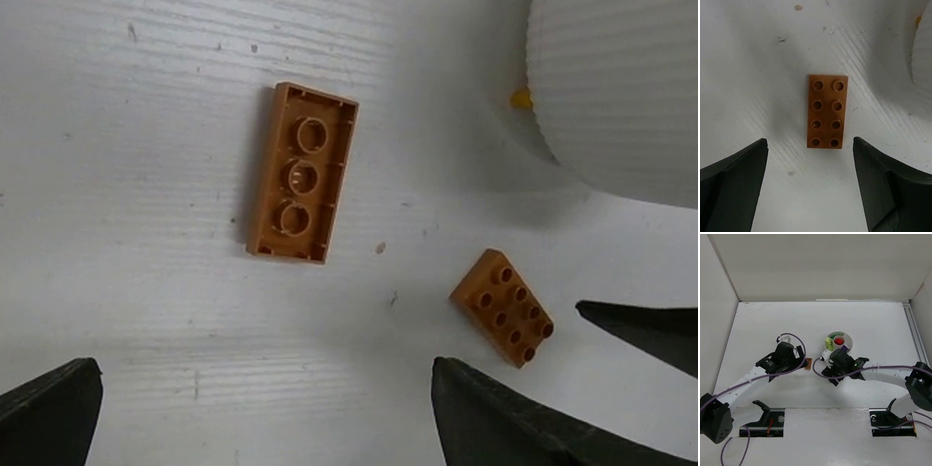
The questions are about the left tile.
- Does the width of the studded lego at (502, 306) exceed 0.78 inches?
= Yes.
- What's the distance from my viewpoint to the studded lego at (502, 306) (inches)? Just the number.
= 11.0
